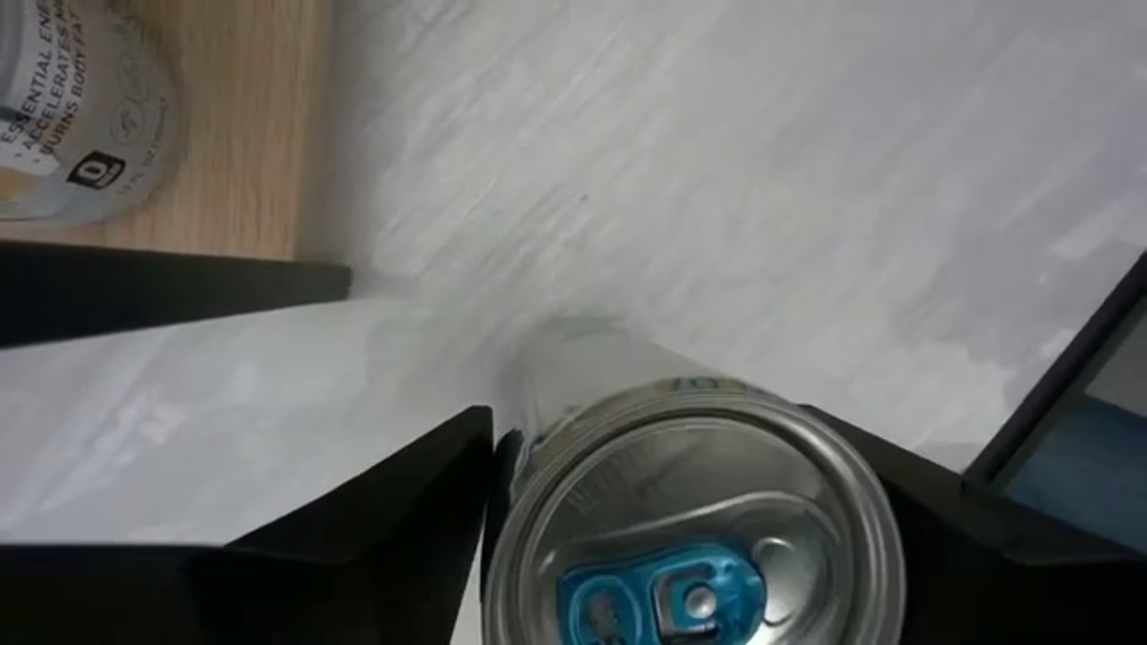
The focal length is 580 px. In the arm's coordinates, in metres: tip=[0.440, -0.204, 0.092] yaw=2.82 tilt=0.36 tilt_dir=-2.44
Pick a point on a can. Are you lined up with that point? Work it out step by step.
Can: at (699, 527)
Spot straight below the gripper: (632, 429)
Error right in the image ≈ 0.000 m
Error up in the image ≈ -0.005 m
Image right, in the arm's axes = (cos(yaw), sin(yaw)) = (cos(2.82), sin(2.82)) = (-0.949, 0.316)
Image up, in the arm's axes = (-sin(yaw), cos(yaw)) = (-0.316, -0.949)
Move = error right · image right + error up · image up = 0.000 · (-0.949, 0.316) + (-0.005) · (-0.316, -0.949) = (0.002, 0.005) m
Target = tip + move = (0.440, -0.204) + (0.002, 0.005) = (0.442, -0.199) m
Length of the move = √(0.002² + 0.005²) = 0.005 m
Lined up (within 0.02 m)? 0.005 < 0.02, so yes
